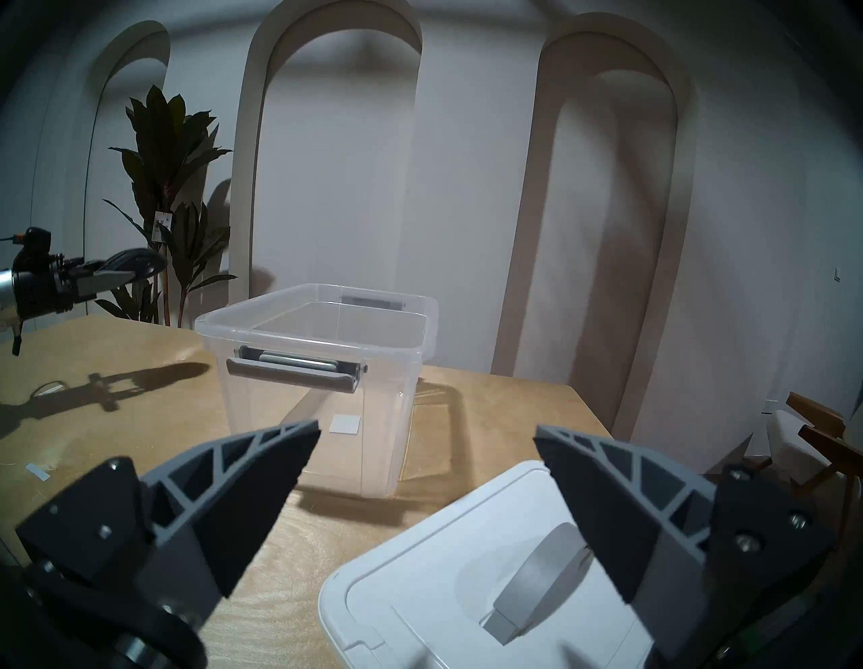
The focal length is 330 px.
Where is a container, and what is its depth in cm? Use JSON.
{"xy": [334, 356], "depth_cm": 23.8}
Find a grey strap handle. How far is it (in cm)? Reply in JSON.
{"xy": [555, 568], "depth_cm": 19.4}
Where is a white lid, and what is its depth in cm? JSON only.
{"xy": [409, 605], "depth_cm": 20.0}
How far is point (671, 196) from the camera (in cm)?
149.1
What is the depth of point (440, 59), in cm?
125.5
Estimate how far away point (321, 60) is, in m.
1.430
